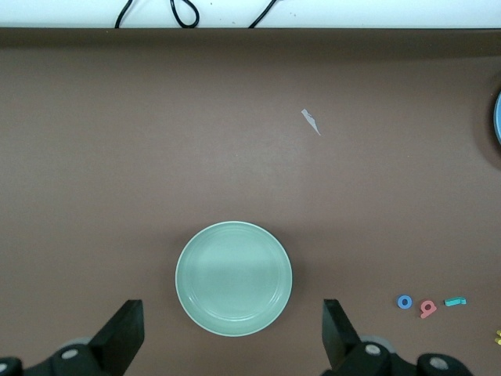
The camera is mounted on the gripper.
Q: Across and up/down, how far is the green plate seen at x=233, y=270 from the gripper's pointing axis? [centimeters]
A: left 2.4 centimeters, down 11.0 centimeters
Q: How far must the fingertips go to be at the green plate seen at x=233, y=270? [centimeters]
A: 38.2 centimeters
